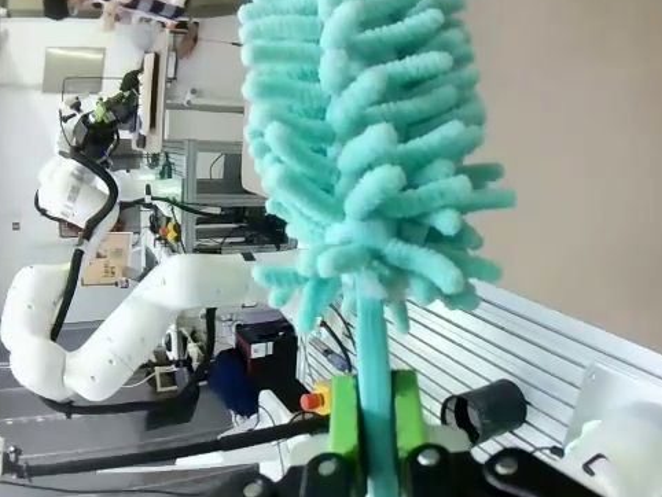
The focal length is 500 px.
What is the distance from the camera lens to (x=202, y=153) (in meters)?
2.664

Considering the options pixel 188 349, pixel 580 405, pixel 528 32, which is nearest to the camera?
pixel 528 32

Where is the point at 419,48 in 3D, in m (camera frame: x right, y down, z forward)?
(0.021, -0.050, 0.115)

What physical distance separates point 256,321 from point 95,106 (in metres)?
1.735

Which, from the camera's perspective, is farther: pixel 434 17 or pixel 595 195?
pixel 595 195

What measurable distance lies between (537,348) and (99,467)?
24.07 inches

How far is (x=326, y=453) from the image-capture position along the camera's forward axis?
10.4 cm

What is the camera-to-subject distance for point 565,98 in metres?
0.423

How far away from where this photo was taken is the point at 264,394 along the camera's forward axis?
1.279 meters

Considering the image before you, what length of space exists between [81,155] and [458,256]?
1010 mm

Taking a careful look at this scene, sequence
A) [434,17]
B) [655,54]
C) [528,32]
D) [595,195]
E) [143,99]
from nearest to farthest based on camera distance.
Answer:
[434,17] < [655,54] < [595,195] < [528,32] < [143,99]

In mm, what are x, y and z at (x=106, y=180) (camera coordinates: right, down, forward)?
(-485, -146, 986)

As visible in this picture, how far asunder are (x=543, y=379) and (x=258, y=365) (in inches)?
75.27

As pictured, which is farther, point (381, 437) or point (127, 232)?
point (127, 232)

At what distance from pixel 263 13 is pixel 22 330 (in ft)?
3.113

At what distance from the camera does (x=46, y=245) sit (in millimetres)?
5413

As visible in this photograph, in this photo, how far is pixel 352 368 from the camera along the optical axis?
105.0 centimetres

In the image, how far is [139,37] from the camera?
5357 millimetres

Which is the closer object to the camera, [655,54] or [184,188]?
[655,54]

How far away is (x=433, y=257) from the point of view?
112mm

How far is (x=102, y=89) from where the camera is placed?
17.435 ft

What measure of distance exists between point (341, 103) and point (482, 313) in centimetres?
66.1

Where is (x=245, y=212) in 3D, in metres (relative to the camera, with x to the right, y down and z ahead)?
(-0.494, -0.209, 2.807)
